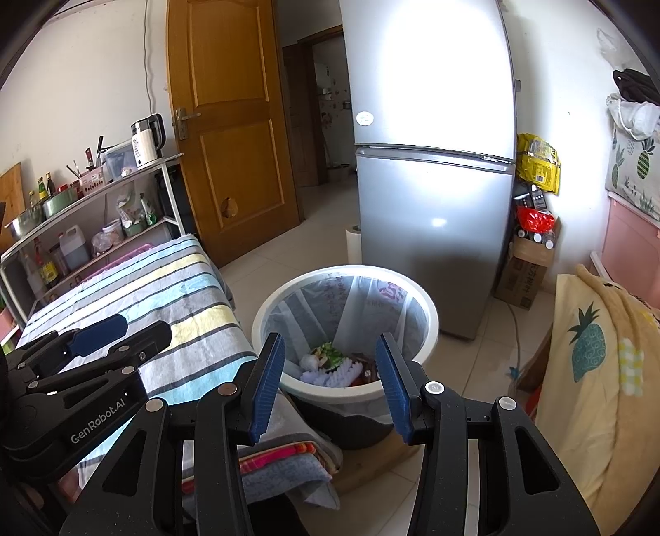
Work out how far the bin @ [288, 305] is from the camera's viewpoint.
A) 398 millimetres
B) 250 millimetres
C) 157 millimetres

A)

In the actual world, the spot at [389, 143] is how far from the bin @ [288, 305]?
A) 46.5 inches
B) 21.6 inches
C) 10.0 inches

B)

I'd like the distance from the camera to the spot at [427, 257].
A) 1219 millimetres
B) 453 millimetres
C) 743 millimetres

C)

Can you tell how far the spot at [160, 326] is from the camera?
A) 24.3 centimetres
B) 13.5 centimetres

B)

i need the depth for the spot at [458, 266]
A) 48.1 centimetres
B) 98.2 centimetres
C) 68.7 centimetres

C)

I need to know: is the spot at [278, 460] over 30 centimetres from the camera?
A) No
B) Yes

A)

